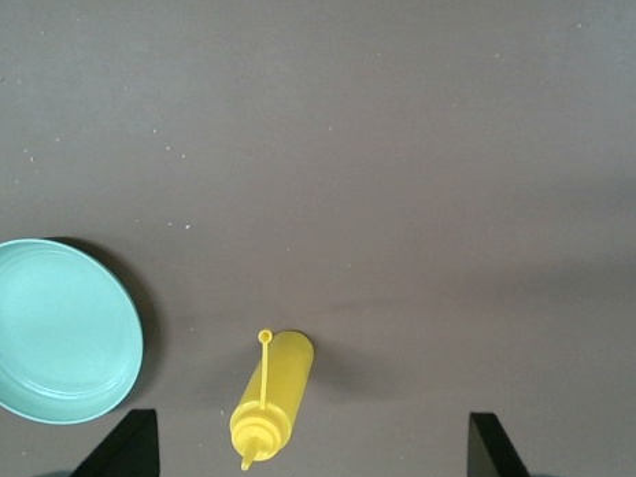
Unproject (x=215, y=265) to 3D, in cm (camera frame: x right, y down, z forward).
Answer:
(-10.0, 2.6, 53.3)

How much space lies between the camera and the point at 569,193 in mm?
468

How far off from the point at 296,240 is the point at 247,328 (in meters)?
0.107

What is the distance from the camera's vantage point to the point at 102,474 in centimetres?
12.0

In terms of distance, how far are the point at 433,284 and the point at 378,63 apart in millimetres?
211

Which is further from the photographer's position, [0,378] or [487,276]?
[0,378]

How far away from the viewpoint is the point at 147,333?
561mm

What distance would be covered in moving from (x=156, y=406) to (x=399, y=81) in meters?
0.418

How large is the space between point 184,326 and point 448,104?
13.39 inches

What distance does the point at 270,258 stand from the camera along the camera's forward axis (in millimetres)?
523

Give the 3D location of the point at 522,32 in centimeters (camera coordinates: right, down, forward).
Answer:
(17.7, -17.8, 44.2)

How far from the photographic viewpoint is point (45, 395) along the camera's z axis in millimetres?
583

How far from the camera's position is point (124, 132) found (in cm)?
51.4

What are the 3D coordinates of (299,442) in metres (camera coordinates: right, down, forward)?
(-0.019, 0.216, 0.566)

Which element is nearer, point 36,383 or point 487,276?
point 487,276

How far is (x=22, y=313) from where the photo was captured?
568 millimetres

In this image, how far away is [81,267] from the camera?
544 millimetres

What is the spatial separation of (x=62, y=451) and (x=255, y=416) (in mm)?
450

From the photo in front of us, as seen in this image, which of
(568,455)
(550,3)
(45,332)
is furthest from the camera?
(45,332)

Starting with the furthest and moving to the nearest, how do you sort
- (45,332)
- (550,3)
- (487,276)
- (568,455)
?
(45,332), (568,455), (487,276), (550,3)

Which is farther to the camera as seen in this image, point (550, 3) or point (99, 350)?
point (99, 350)

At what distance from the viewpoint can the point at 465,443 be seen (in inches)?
21.23

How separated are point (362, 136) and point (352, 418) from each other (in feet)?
0.947
